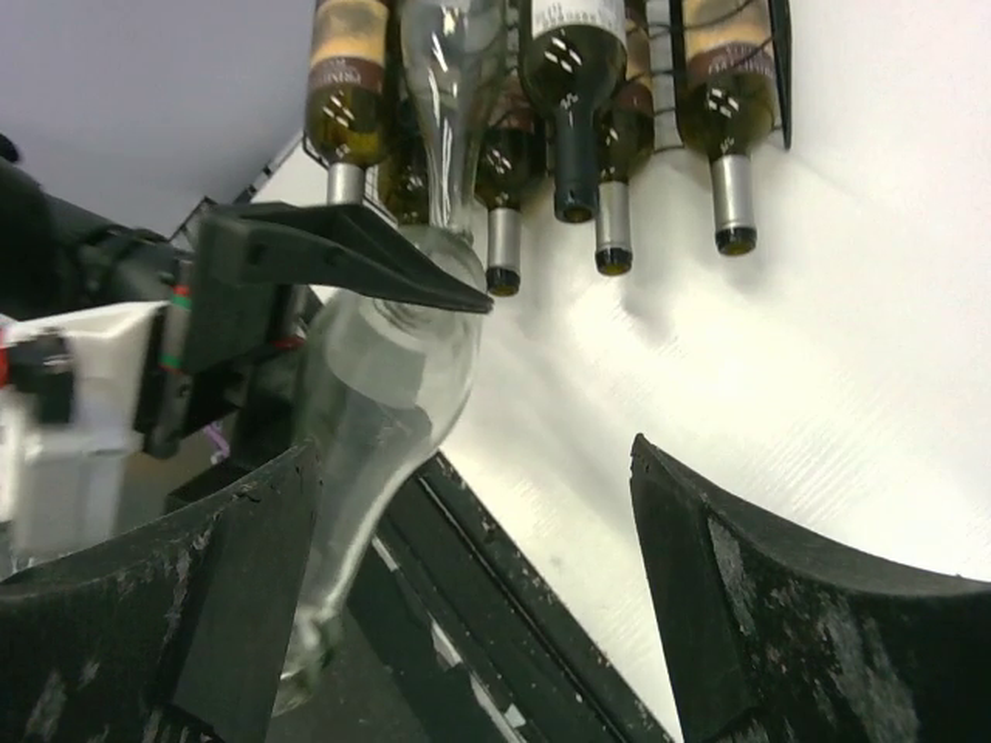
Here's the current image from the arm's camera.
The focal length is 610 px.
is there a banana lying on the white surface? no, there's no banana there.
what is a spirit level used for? it's used to check whether a surface is perfectly horizontal or vertical.
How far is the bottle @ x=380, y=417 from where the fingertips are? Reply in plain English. The separation between the fingertips and the bottle @ x=380, y=417 measures 126mm.
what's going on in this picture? a robot's wrist camera looks down at a white table with a rack of bottles, while another dark gripper reaches in next to some clear glassware.
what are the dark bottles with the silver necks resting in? a black wire rack
